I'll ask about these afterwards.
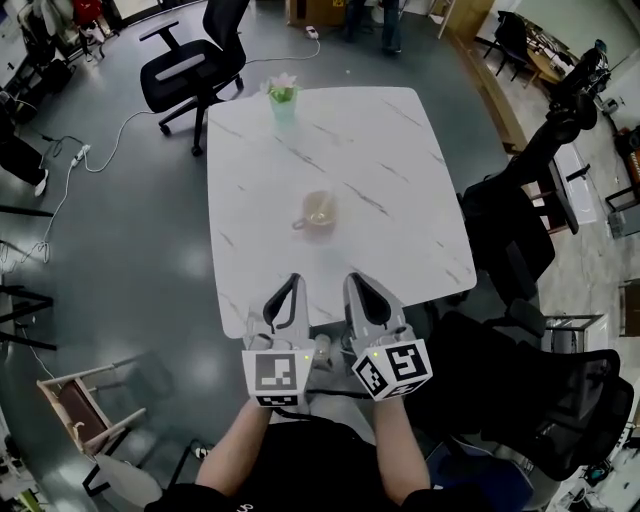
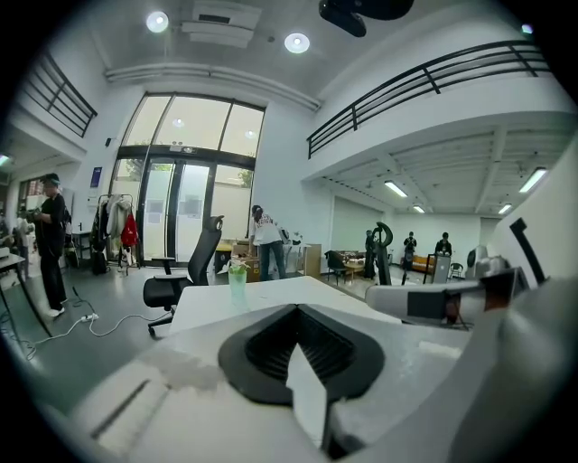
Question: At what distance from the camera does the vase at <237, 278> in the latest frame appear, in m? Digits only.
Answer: 0.52

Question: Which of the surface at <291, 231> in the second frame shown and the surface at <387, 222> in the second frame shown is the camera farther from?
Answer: surface at <387, 222> in the second frame shown

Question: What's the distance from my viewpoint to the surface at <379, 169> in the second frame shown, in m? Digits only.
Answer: 2.54

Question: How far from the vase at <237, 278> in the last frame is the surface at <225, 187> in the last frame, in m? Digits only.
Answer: 3.02

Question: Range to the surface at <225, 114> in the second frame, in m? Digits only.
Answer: 2.64

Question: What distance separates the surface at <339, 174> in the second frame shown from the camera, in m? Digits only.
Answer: 3.28

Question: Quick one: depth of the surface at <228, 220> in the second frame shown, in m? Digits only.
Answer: 3.00

